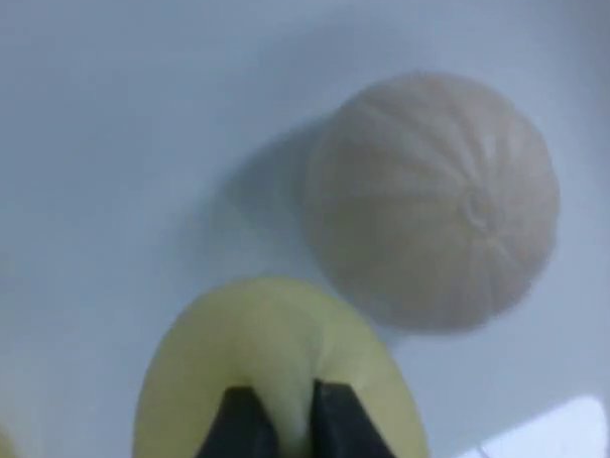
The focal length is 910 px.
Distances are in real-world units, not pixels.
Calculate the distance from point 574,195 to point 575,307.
2.6 cm
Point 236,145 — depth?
19.3 cm
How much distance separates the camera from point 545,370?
21.6 cm
